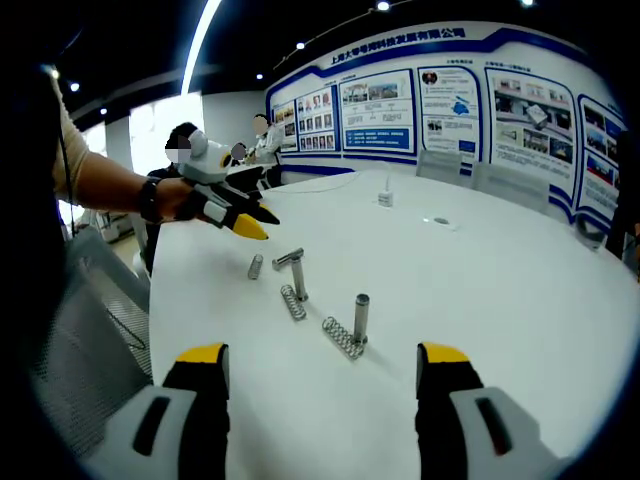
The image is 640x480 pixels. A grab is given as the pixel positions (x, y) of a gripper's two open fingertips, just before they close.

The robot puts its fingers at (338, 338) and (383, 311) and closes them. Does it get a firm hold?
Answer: Yes

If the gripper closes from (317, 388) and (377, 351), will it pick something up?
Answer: No

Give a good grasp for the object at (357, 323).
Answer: [[335, 334], [371, 305]]

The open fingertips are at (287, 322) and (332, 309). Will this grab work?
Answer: No

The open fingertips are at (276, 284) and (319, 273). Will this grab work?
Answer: Yes

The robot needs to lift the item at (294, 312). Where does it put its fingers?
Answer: [[286, 281], [309, 281]]

